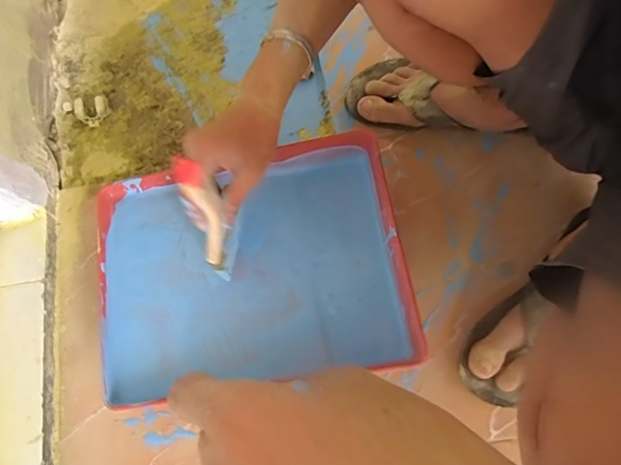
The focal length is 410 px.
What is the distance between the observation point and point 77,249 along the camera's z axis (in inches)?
21.68

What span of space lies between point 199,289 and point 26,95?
36.8cm

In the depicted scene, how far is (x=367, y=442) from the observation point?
120 millimetres

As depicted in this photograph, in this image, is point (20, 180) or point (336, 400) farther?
point (20, 180)

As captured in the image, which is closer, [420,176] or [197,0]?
[420,176]

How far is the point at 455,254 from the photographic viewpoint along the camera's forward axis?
1.791 feet

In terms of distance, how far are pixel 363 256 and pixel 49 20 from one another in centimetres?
62.7

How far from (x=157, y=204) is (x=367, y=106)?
314mm

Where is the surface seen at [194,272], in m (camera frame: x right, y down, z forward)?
(-0.146, 0.051, 0.510)

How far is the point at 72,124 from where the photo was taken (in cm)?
61.4

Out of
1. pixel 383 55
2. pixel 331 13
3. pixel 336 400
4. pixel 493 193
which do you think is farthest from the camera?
pixel 383 55

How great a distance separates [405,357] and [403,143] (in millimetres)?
289

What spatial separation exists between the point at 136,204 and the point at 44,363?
229 mm

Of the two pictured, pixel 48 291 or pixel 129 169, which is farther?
pixel 129 169

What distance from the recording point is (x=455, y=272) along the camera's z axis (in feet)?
1.78

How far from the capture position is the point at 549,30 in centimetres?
29.1

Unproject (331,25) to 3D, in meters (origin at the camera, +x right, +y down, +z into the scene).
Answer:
(0.020, -0.203, 0.408)

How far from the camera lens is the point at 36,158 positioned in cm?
53.9

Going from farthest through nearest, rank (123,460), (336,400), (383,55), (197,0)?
(197,0)
(383,55)
(123,460)
(336,400)

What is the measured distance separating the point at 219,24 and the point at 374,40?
0.26 meters

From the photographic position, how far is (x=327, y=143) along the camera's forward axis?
51.7 centimetres

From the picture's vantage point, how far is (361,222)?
1.787 ft

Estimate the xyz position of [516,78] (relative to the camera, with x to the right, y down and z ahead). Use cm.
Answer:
(15.4, -11.6, 32.5)
